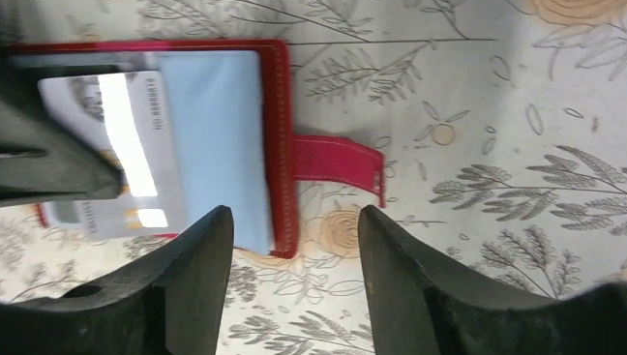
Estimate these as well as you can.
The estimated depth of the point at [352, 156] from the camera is 19 centimetres.
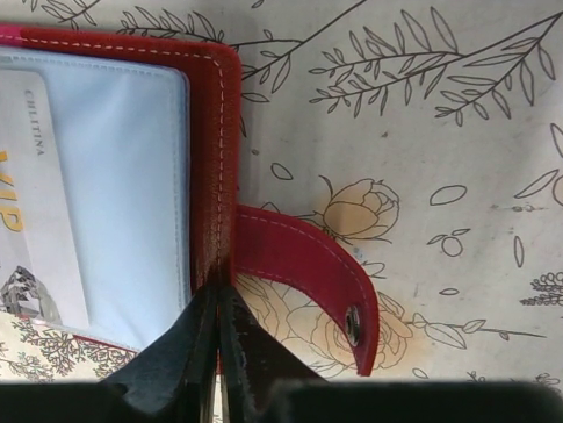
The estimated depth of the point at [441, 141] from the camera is 12 centimetres.
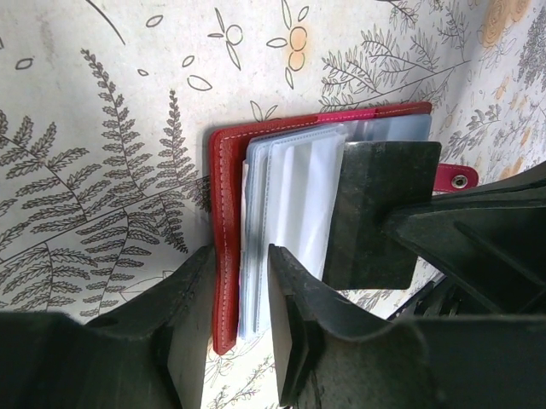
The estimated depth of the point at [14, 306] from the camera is 10 centimetres.
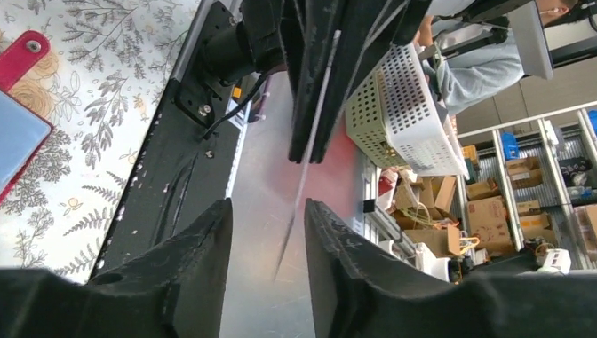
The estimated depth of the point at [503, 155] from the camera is 401 centimetres.
